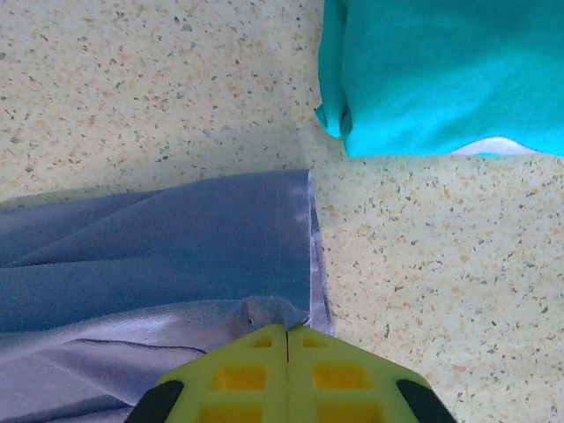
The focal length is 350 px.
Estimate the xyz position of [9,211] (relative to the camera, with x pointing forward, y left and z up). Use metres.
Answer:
(0.185, 0.149, 0.002)

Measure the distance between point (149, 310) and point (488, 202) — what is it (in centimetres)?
17.9

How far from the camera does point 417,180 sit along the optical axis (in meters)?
0.182

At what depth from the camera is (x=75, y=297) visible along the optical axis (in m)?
0.165

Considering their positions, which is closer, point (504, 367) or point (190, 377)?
point (190, 377)

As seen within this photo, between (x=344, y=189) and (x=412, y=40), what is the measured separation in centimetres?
7.7

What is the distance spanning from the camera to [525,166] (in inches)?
7.15

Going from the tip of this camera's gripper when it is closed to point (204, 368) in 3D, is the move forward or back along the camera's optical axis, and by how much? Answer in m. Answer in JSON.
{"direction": "back", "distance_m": 0.025}

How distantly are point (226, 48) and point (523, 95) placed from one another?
138mm

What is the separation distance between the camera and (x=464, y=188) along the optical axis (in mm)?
182

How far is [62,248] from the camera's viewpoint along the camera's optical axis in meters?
0.173

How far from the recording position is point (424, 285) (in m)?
0.185

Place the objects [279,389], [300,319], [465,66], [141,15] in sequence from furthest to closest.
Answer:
[141,15] → [465,66] → [300,319] → [279,389]

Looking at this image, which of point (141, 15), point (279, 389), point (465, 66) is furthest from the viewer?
point (141, 15)

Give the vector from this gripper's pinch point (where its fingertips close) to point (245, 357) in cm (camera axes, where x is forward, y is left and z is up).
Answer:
(-2.0, 0.9, 0.4)

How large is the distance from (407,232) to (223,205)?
98 millimetres

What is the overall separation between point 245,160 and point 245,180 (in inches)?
0.70

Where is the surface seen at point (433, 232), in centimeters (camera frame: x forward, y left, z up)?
(18.4, -8.0, -0.9)

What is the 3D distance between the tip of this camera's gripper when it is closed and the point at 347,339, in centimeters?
10.5

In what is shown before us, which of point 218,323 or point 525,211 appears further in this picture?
point 525,211

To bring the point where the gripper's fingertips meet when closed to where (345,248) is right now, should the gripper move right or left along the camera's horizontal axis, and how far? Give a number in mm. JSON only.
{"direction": "right", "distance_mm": 32}

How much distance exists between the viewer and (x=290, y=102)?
0.181 m

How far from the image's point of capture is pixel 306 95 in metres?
0.181

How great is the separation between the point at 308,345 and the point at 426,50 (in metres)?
0.116

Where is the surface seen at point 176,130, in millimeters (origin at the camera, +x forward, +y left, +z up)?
(182, 57, 45)

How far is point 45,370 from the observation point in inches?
7.17

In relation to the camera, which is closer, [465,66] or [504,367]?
[465,66]
